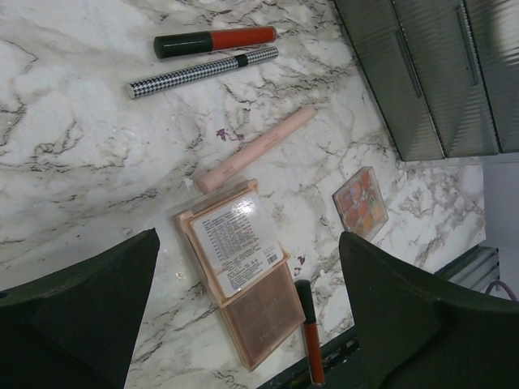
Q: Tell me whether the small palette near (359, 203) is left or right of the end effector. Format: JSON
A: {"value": "right"}
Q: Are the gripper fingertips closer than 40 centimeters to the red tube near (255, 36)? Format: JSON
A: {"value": true}
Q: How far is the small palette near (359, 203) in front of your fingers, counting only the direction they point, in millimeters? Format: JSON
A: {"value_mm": 131}
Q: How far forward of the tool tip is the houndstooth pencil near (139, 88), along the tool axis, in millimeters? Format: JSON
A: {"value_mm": 94}
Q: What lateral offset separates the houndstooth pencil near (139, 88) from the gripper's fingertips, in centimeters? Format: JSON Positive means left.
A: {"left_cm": 6.8}
